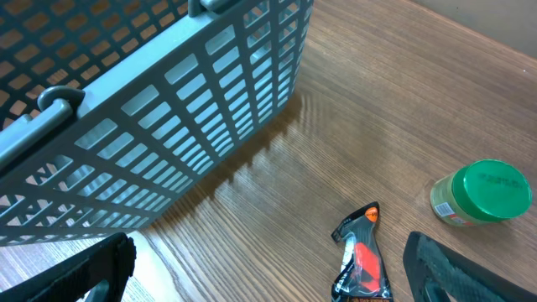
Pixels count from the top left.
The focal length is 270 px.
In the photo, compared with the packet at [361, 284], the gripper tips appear higher.
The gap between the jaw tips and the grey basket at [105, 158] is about 16.4 cm.
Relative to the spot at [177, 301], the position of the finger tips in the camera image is higher.
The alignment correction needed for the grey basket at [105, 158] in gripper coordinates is 12.2 cm left and 2.2 cm down.
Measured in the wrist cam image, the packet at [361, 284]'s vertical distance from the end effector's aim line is 21.3 cm down.
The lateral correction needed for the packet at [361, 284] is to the right.
